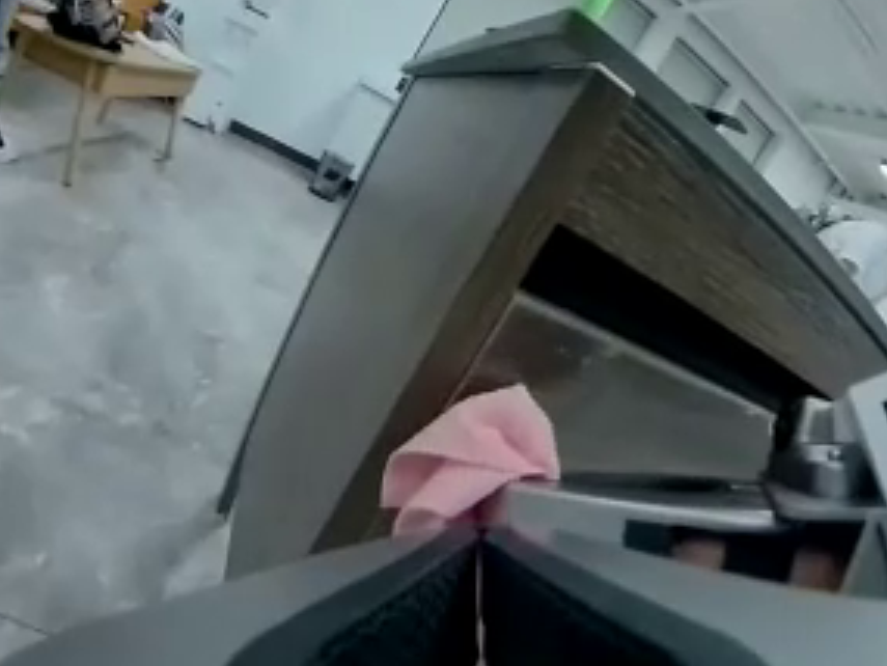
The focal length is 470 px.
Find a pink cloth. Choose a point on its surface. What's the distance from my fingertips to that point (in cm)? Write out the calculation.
Where the fingertips would meet: at (497, 521), depth: about 11.0 cm
Pink cloth: at (496, 440), depth: about 16.8 cm
Forward = object depth - fingertip depth = 16.8 - 11.0 = 5.8 cm
Right of the fingertips: about 0.3 cm
Down from the fingertips: about -0.4 cm
Straight-line distance = sqrt(forward^2 + right^2 + down^2) = sqrt(5.8^2 + 0.3^2 + (-0.4)^2) = 5.8 cm
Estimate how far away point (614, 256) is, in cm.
18.0
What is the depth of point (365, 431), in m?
0.199
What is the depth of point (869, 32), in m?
2.310
